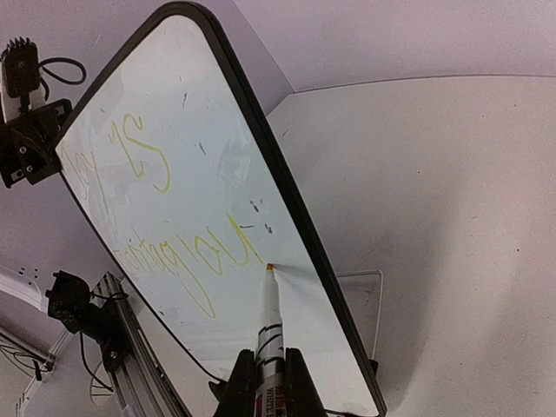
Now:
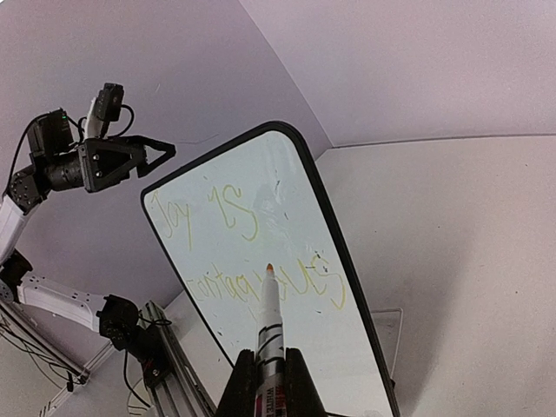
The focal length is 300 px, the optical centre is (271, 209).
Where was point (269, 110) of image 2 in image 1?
hidden
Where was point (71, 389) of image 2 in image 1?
[40, 378]
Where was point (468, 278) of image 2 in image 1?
[459, 232]
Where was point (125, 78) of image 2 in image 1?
[60, 33]
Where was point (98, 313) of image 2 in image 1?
[47, 292]
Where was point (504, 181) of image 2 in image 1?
[491, 122]
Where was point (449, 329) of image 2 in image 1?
[440, 295]
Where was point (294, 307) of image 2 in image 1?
[235, 283]
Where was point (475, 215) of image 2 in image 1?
[461, 159]
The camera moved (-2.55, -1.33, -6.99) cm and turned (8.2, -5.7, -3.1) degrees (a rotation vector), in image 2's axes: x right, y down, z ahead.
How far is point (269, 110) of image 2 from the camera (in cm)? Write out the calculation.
Match in image 1: hidden, so can't triangulate
Depth by eye ≈ 87.5 cm
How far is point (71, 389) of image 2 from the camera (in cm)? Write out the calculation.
Match in image 1: (40, 378)
Lens distortion: too large to triangulate
Depth by eye ≈ 60.3 cm
